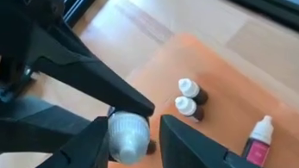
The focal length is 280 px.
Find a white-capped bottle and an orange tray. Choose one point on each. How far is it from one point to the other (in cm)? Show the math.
White-capped bottle: at (127, 134), depth ≈ 10.9 cm
Orange tray: at (298, 148), depth ≈ 24.1 cm
Gap across the image ≈ 16.2 cm
Depth gap = 24.1 - 10.9 = 13.2 cm
Distance = √(gap across the image² + depth gap²) = √(16.2² + 13.2²) = 20.9 cm
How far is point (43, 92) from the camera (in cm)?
54.3
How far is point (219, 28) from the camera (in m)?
0.345
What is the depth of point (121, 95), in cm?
11.7
